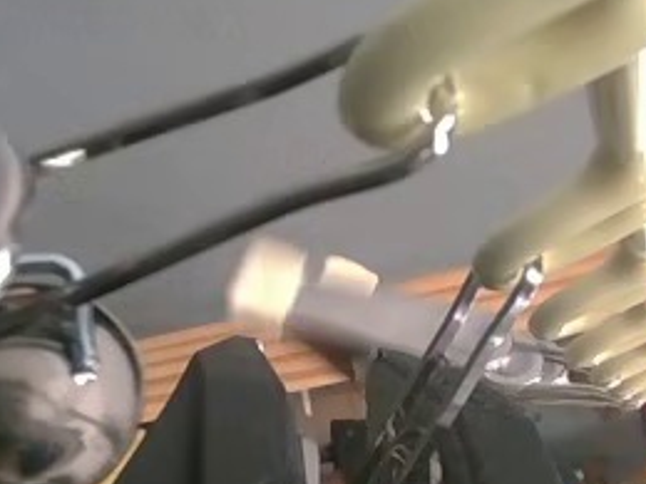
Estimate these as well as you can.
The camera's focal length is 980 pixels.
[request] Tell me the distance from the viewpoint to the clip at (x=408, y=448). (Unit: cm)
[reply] 8.0 centimetres
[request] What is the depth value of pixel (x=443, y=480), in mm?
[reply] 76 millimetres
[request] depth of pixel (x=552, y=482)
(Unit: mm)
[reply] 76 millimetres
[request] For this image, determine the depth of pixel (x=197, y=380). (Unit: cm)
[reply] 8.1 centimetres
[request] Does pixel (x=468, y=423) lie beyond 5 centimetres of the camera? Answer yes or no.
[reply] yes
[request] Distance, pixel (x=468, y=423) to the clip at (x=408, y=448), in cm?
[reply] 0.5 centimetres
